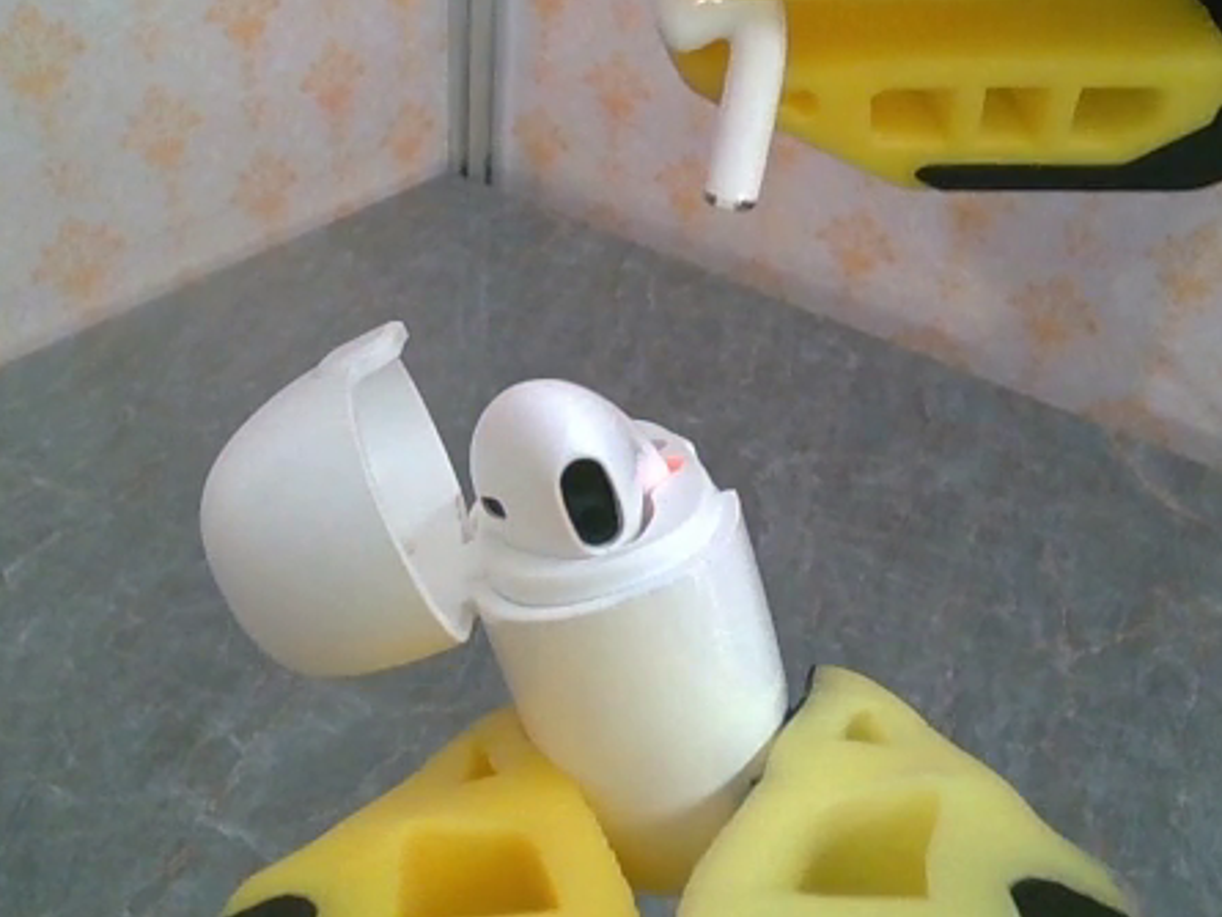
Hey, how wide's the white earbud at pixel (567, 468)?
Best guess: 13 mm.
Give your best guess for how wide the lid at pixel (333, 506) is.
Probably around 17 mm.
